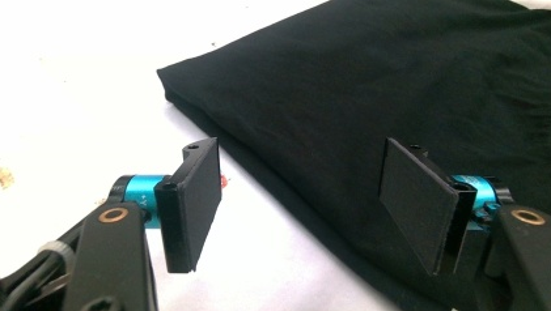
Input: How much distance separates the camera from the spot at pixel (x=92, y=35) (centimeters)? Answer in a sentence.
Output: The range from the camera to the spot at pixel (x=92, y=35) is 24 centimeters.
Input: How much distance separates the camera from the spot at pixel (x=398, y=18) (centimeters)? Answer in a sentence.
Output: The range from the camera to the spot at pixel (x=398, y=18) is 25 centimeters.
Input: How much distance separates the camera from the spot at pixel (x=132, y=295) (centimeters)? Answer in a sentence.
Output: The range from the camera to the spot at pixel (x=132, y=295) is 5 centimeters.
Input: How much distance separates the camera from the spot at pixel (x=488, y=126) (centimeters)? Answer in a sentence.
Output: The range from the camera to the spot at pixel (x=488, y=126) is 19 centimeters.
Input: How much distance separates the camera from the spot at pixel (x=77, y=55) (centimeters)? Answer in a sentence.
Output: The range from the camera to the spot at pixel (x=77, y=55) is 22 centimeters.
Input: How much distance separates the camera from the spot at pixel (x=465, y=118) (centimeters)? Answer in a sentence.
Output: The range from the camera to the spot at pixel (x=465, y=118) is 19 centimeters.
